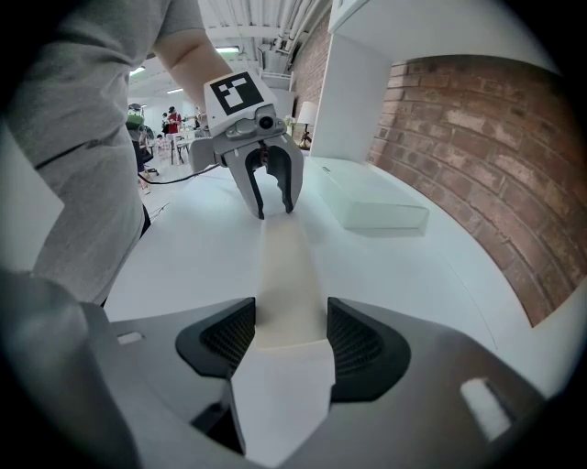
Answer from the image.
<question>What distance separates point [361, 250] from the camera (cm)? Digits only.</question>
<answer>20.9</answer>
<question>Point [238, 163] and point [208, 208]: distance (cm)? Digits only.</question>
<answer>12.7</answer>
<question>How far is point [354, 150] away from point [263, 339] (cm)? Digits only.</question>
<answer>60.6</answer>
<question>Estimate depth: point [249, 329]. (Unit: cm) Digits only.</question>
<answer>9.0</answer>
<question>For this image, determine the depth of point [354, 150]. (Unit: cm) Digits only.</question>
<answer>46.2</answer>
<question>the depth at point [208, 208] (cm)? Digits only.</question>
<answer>24.3</answer>
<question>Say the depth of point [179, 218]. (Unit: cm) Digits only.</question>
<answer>21.1</answer>
